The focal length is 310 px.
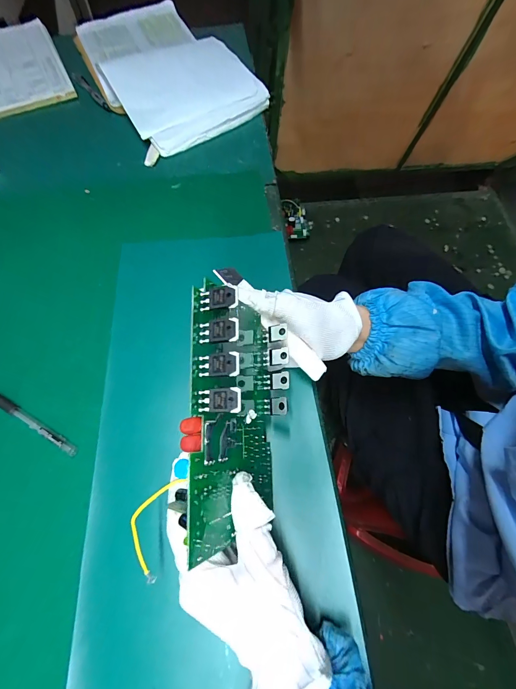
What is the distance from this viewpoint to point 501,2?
0.675 meters

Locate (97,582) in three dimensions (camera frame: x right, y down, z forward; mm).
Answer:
(-132, 195, 245)

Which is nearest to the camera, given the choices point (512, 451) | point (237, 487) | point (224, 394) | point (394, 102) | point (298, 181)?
point (224, 394)

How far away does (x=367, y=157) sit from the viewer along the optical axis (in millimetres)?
1010

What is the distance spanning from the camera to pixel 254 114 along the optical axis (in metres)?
0.549

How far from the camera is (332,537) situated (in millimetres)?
270

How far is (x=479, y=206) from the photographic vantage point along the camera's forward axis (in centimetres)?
121.2

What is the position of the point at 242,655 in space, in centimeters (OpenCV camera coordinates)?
(-1.0, 20.1, 19.4)

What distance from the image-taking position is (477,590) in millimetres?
334

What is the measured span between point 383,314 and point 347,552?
224 mm

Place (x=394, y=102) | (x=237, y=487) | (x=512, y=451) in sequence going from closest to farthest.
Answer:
1. (x=237, y=487)
2. (x=512, y=451)
3. (x=394, y=102)

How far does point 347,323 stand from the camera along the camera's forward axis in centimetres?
31.0

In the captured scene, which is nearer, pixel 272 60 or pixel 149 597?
pixel 149 597

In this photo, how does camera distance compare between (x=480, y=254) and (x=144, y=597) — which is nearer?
(x=144, y=597)

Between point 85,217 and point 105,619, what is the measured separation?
0.468m

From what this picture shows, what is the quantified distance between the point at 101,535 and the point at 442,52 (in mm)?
1140

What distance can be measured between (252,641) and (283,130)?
1.051 m

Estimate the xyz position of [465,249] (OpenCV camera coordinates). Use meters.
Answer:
(0.715, -0.324, 1.108)

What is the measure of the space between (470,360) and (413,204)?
107.9cm

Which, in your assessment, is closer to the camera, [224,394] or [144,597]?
[224,394]

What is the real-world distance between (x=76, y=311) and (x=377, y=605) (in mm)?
1034

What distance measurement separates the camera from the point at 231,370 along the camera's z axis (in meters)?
0.193

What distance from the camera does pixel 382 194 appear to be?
1187 mm
